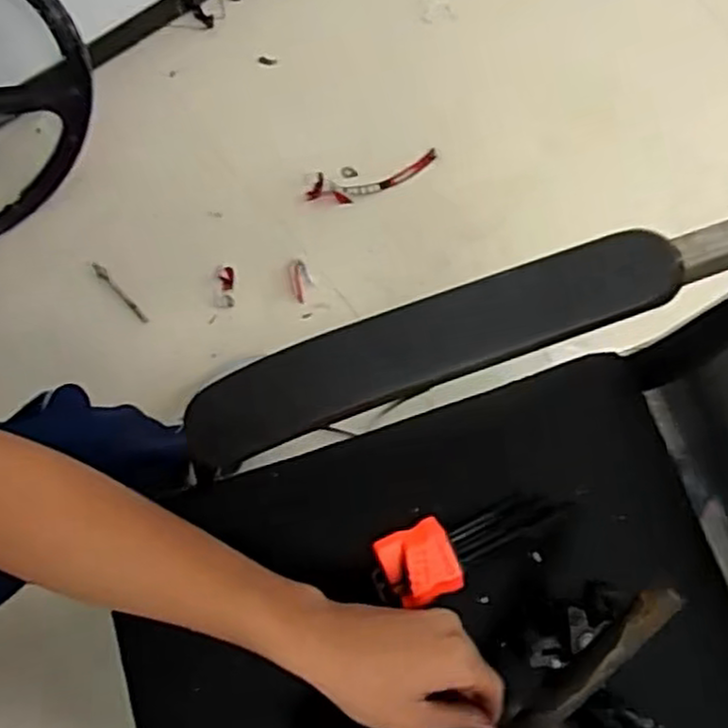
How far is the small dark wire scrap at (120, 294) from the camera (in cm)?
105.0
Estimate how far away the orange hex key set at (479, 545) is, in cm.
55.1
